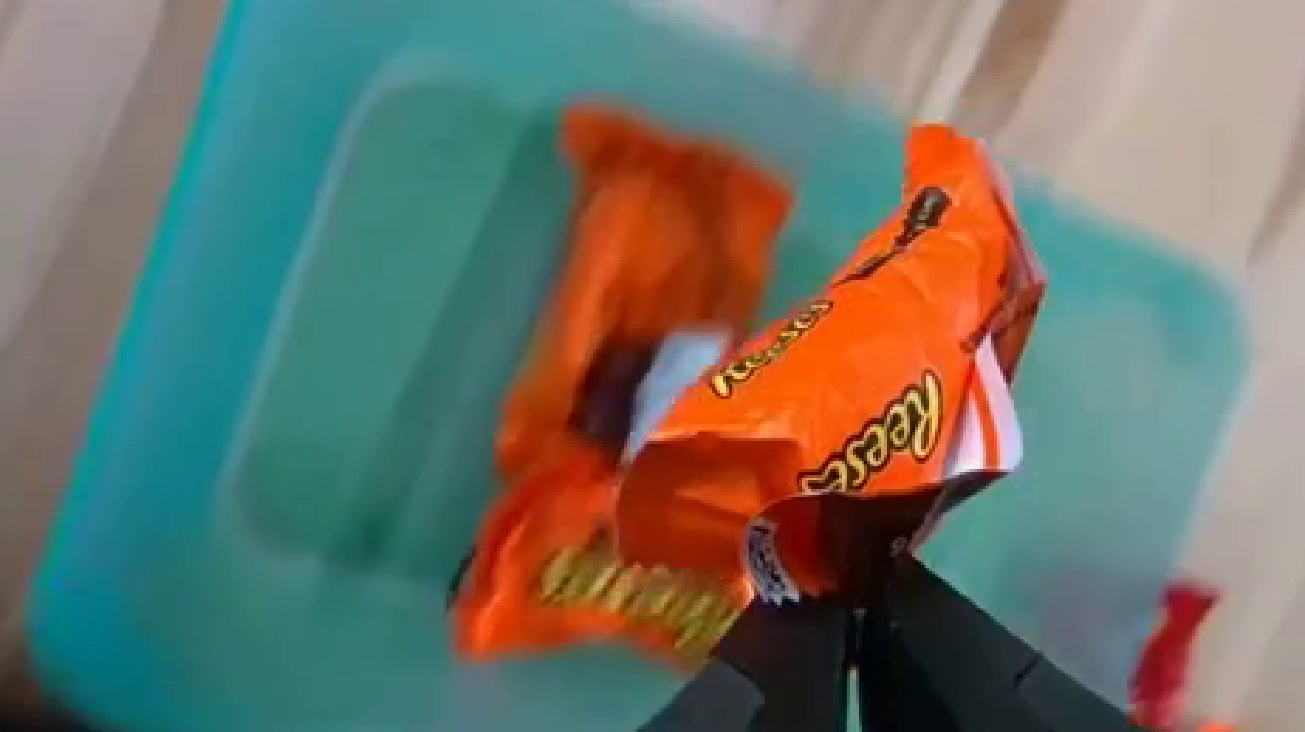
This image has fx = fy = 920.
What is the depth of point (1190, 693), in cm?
28.0
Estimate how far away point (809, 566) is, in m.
0.092
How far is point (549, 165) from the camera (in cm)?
19.9
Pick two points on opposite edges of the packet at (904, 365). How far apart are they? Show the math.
Physical size ≈ 5.0 cm
Edge pixels: (722, 576), (1018, 234)
Apparent size = √((1018 - 722)² + (576 - 234)²) = 452 px
